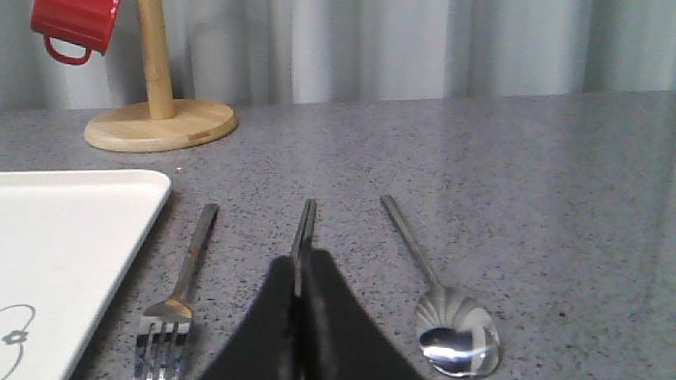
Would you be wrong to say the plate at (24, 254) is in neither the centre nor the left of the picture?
yes
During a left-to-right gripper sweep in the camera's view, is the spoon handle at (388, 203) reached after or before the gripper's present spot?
after
